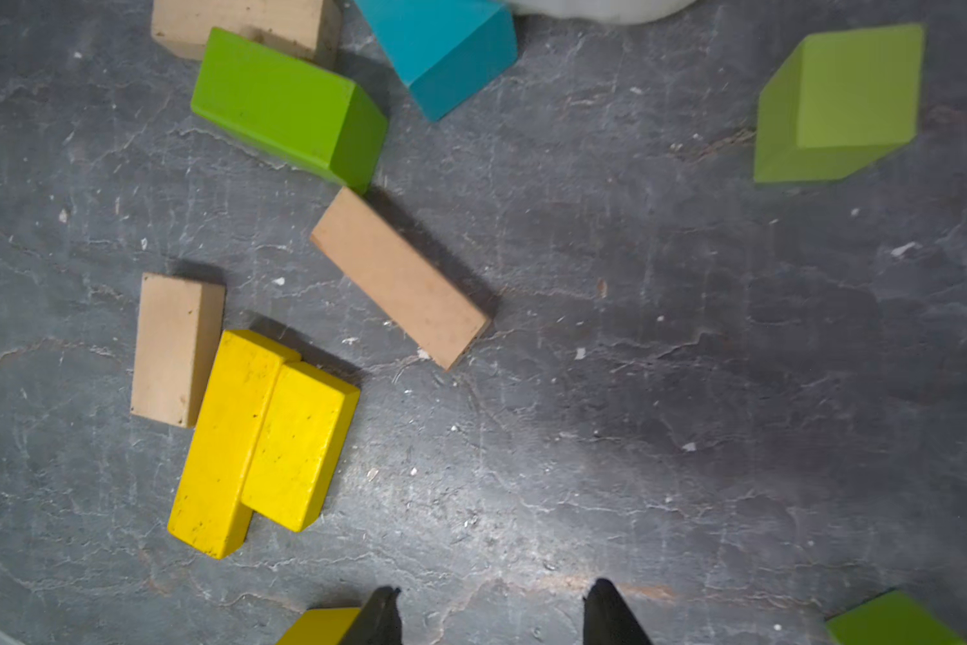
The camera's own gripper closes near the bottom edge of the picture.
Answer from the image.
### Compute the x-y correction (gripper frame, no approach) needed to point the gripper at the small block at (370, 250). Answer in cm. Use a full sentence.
It's 4.6 centimetres to the left and 5.3 centimetres up in the gripper's frame.

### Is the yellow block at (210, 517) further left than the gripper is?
yes

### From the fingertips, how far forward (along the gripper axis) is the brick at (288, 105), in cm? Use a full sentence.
The forward distance from the fingertips along the gripper's pointing direction to the brick at (288, 105) is 11.4 centimetres.

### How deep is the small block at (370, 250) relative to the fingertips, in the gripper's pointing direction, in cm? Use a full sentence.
The remaining forward travel before the fingers are even with the small block at (370, 250) is 10.7 centimetres.

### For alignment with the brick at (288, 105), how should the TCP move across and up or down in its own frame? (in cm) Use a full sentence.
Move the gripper 7.2 centimetres to the left and 9.9 centimetres up.

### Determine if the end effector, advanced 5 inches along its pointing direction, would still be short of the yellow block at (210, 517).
no

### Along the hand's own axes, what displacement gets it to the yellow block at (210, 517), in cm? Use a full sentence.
Shift 12.1 centimetres to the left, 4.8 centimetres down and 7.9 centimetres forward.

